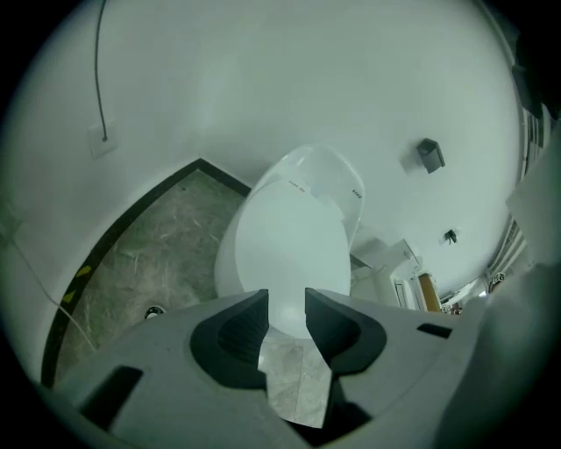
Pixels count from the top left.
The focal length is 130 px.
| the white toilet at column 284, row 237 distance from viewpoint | 31.3 centimeters |
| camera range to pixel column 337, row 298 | 7.7 centimeters |
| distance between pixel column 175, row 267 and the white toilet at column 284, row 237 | 49.6 centimeters |
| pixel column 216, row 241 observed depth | 62.9 centimeters |
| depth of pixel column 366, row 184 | 75.1 centimeters |
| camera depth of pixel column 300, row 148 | 41.9 centimeters |
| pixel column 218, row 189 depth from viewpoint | 82.4 centimeters |
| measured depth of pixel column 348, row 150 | 63.8 centimeters |
